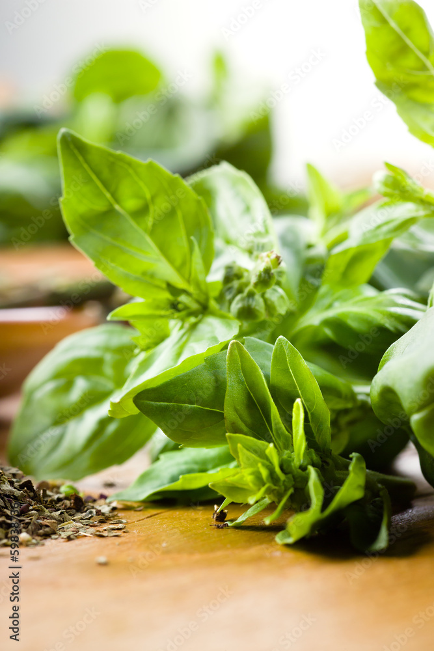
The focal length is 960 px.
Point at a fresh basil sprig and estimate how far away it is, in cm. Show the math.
Location: (296, 454)
Edges: (228, 353), (364, 550)
Size in the image = √((364 - 228)² + (550 - 353)²) = 239 px
Actual size ≈ 5.9 cm
Depth = focal length × actual size / size in the image = 960 × 5.9 / 239 = 23.7 cm
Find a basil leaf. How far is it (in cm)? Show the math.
Location: (208, 391)
Edges: (140, 409), (349, 383)
Size in the image = √((349 - 140)² + (409 - 383)²) = 211 px
Actual size ≈ 5.3 cm
Depth = focal length × actual size / size in the image = 960 × 5.3 / 211 = 24.1 cm
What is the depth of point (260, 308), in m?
0.259
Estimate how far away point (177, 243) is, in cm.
27.3
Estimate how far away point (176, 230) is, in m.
0.273
